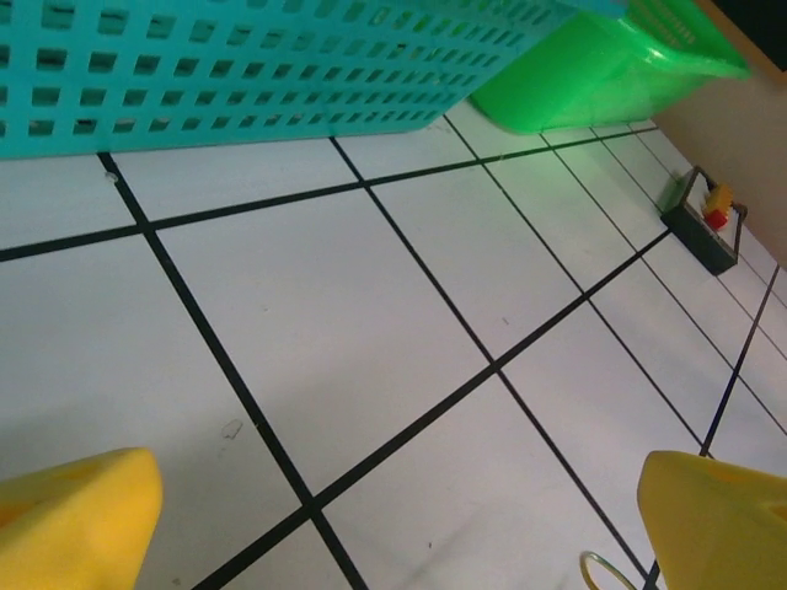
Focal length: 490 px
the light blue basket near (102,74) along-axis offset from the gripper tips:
64 mm
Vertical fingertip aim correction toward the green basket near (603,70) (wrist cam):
Up
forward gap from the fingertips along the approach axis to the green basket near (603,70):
233 mm
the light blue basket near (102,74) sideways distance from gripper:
74 mm left
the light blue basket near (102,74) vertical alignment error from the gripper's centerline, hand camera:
69 mm up
